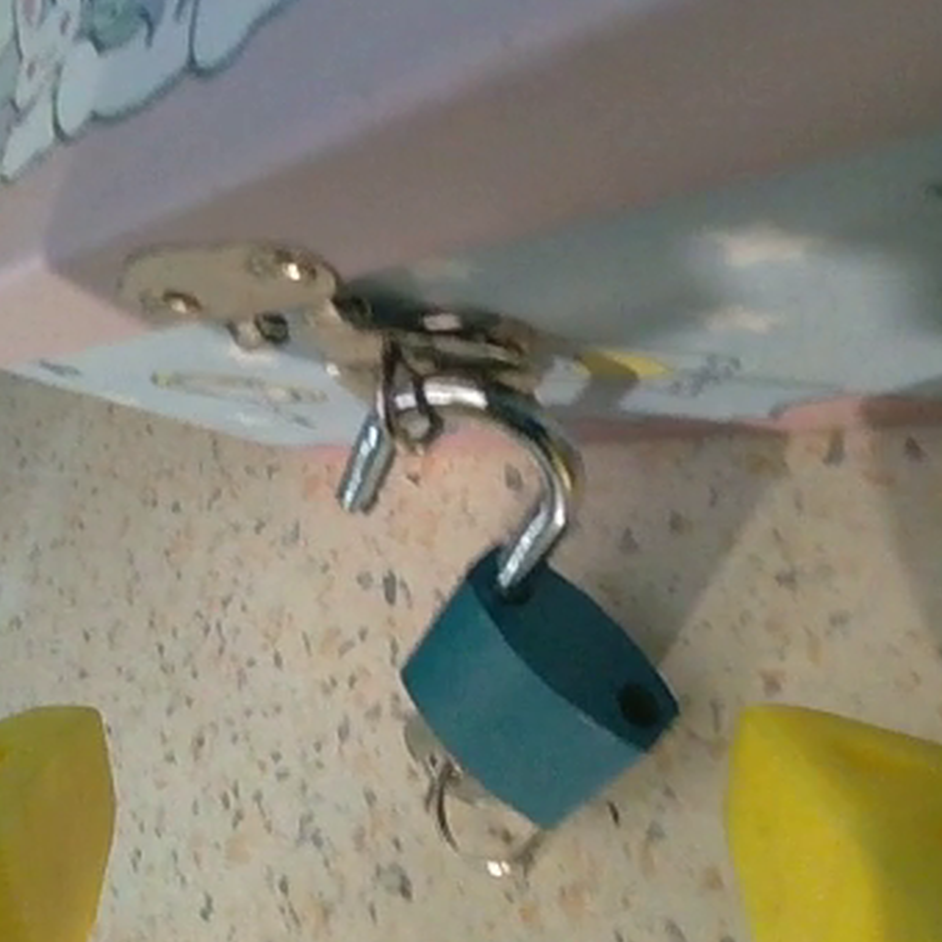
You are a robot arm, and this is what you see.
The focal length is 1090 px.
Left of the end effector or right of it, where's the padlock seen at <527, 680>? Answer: right
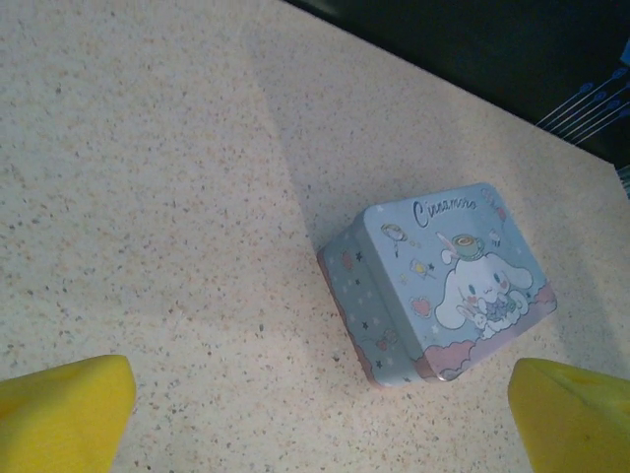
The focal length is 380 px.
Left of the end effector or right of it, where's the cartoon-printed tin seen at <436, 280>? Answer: right
